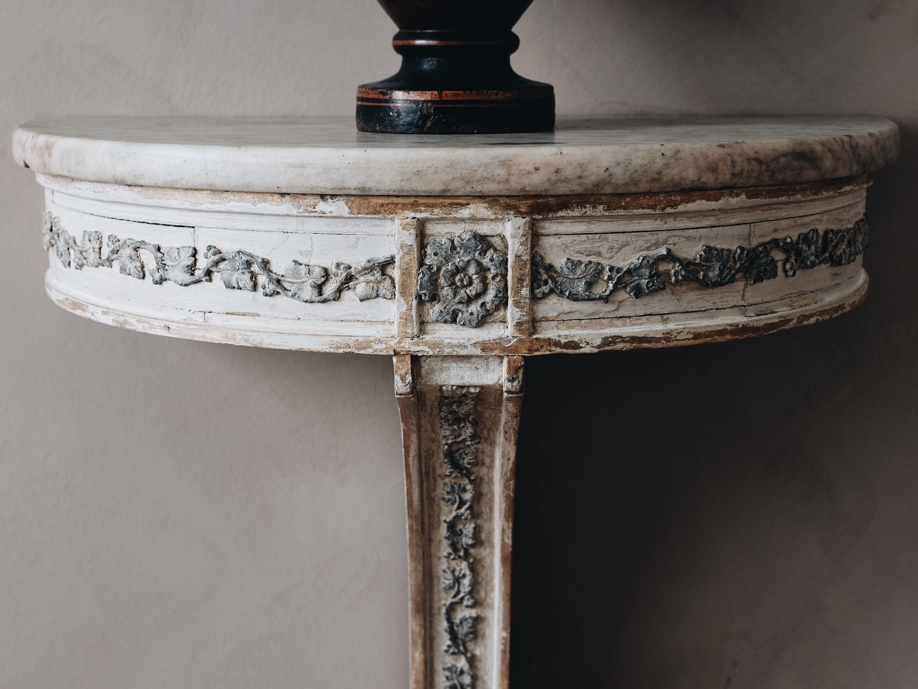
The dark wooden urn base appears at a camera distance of one hundred three centimetres.
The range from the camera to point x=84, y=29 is one hundred thirty-seven centimetres.
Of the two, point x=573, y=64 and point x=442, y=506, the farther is point x=573, y=64.
